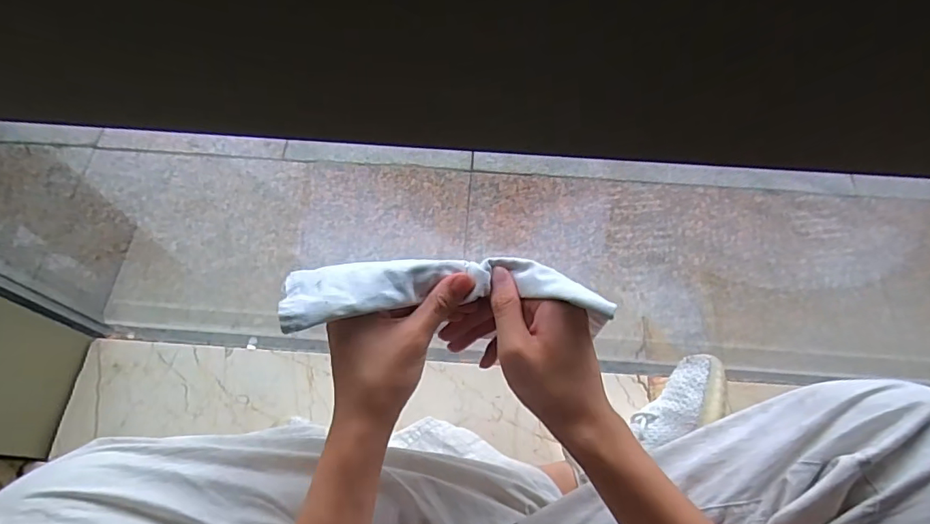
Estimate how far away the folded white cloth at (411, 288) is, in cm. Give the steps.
Opposite edges: (279, 300), (614, 302)
True size ≈ 22.4 cm
Size in the image = √((614 - 279)² + (302 - 300)²) = 335 px
Focal length ≈ 510 px
Depth = focal length · true size / size in the image = 510 · 22.4 / 335 = 34.1 cm
